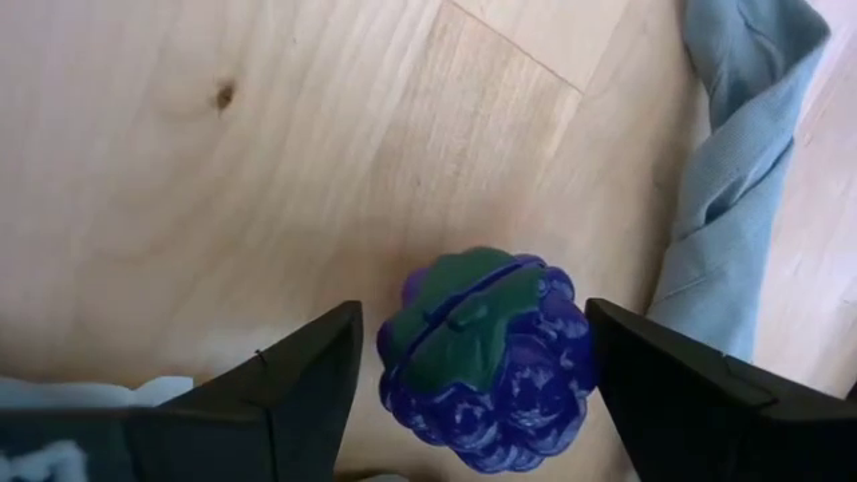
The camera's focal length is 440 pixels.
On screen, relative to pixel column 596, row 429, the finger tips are higher.
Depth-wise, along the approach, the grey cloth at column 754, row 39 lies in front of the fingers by 3.5 cm.
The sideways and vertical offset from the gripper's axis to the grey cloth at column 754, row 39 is 7.9 cm to the right and 6.6 cm up.
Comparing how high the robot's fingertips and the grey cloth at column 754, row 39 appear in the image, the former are lower.
